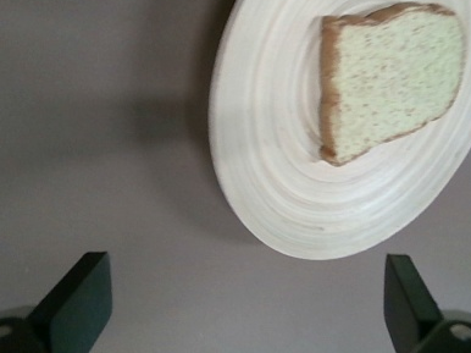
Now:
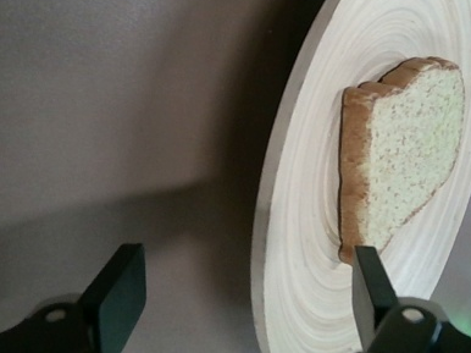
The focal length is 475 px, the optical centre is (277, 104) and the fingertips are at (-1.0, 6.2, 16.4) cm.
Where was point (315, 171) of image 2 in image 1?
[291, 76]
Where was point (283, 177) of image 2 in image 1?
[243, 68]
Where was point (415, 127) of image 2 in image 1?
[398, 59]
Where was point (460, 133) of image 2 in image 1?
[460, 76]
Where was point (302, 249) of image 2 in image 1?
[274, 133]
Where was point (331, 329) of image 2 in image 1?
[304, 206]
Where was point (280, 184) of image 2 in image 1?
[239, 72]
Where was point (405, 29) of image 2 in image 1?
out of view
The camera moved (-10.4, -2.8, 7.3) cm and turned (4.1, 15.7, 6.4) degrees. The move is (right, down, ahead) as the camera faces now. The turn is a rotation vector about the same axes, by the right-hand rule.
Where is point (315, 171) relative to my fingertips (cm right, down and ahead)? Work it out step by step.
In image 1: (291, 76)
Lens distortion: small
With the camera's turn undone = (291, 76) rotated by (-4.1, -15.7, -6.4) degrees = (157, 116)
Shift in x = 157 - 315 = -158 px
Pixels from centre = 157 - 277 = -120 px
Depth = (focal length * move right - pixels from centre * move ahead) / shift = (475 * (-10.4) - (-120) * 7.3) / (-158) = (-4940 - (-876)) / (-158) = -4064 / (-158) = 25.7 cm
Right of the camera = (x - centre x) * depth / focal length = (315 - 277) * 25.7 / 475 = 2.1 cm
Down from the camera = (y - centre y) * depth / focal length = (171 - 104) * 25.7 / 475 = 3.6 cm
Offset = (right, down, depth) - fingertips = (2.1, 3.6, 25.7) - (-1.0, 6.2, 16.4) = (3.1, -2.6, 9.3) cm
Would the fingertips close on that exact spot? no
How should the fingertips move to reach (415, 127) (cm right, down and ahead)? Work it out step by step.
In image 1: (398, 59)
Lens distortion: small
With the camera's turn undone = (398, 59) rotated by (-4.1, -15.7, -6.4) degrees = (262, 88)
Shift in x = 262 - 415 = -153 px
Pixels from centre = 262 - 277 = -15 px
Depth = (focal length * move right - pixels from centre * move ahead) / shift = (475 * (-10.4) - (-15) * 7.3) / (-153) = (-4940 - (-109.5)) / (-153) = -4830.5 / (-153) = 31.6 cm
Right of the camera = (x - centre x) * depth / focal length = (415 - 277) * 31.6 / 475 = 9.2 cm
Down from the camera = (y - centre y) * depth / focal length = (127 - 104) * 31.6 / 475 = 1.5 cm
Offset = (right, down, depth) - fingertips = (9.2, 1.5, 31.6) - (-1.0, 6.2, 16.4) = (10.2, -4.7, 15.2) cm
Would the fingertips close on that exact spot? no
